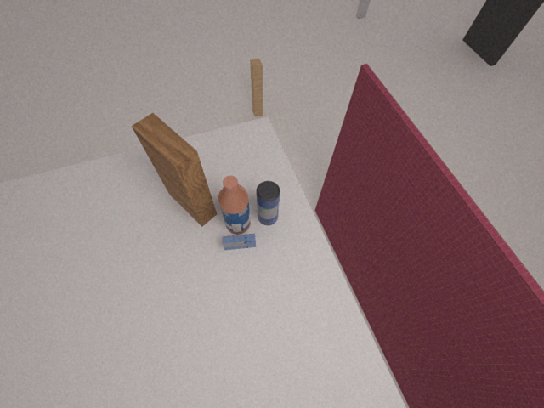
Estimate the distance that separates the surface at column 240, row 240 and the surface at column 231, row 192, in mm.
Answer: approx. 140 mm
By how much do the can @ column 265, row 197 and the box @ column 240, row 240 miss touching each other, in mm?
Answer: approx. 44 mm
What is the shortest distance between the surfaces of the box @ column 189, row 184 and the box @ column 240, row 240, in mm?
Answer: approx. 72 mm
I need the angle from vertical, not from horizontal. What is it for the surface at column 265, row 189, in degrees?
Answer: approx. 90 degrees
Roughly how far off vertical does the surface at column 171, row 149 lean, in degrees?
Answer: approx. 90 degrees
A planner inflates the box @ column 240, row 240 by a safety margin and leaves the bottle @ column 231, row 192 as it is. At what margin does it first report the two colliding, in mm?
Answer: approx. 19 mm
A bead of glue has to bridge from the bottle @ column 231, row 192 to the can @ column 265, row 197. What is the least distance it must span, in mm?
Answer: approx. 19 mm
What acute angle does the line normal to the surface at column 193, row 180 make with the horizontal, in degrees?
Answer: approx. 0 degrees
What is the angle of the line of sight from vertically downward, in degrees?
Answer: approx. 29 degrees
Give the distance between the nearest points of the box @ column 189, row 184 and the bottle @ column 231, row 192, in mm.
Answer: approx. 28 mm
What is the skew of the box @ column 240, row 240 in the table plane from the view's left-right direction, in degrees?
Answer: approx. 7 degrees
